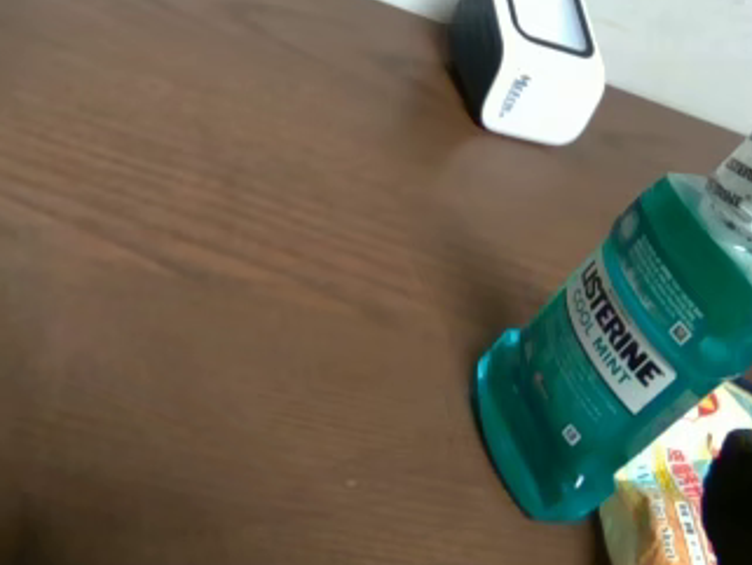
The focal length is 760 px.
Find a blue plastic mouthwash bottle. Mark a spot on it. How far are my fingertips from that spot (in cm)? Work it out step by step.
Where the fingertips would meet: at (330, 474), depth ≈ 9.5 cm
Blue plastic mouthwash bottle: at (678, 303), depth ≈ 24.2 cm
Ahead = object depth − fingertip depth = 24.2 − 9.5 = 14.7 cm
Right of the fingertips ≈ 10.9 cm
Down from the fingertips ≈ -0.2 cm
Straight-line distance = √(ahead² + right² + down²) = √(14.7² + 10.9² + (-0.2)²) = 18.3 cm
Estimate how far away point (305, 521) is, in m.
0.262
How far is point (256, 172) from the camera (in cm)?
39.1
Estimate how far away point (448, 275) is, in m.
0.394
